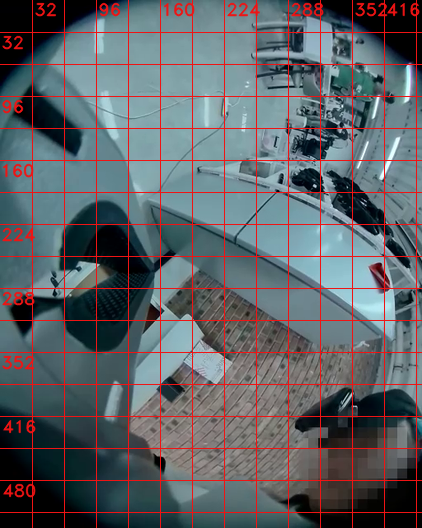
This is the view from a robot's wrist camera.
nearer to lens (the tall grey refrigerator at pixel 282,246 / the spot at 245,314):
the tall grey refrigerator at pixel 282,246
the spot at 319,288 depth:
14.2in
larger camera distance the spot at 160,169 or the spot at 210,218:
the spot at 160,169
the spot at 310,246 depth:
16.9in
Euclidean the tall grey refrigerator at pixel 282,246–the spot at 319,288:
8.0in
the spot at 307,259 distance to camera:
15.7in
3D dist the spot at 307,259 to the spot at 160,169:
39.7in
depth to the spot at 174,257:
45.3in
